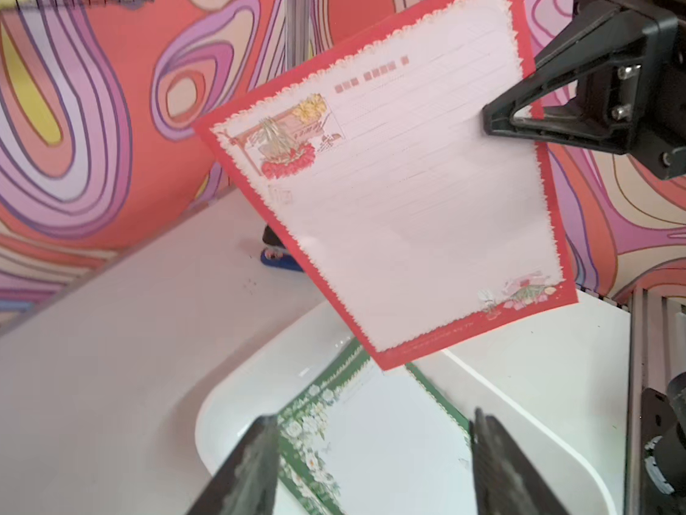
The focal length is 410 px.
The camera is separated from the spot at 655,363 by 57cm.
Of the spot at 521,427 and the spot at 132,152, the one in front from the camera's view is the spot at 521,427.
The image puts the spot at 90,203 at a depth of 62cm.
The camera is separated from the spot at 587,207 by 65cm.
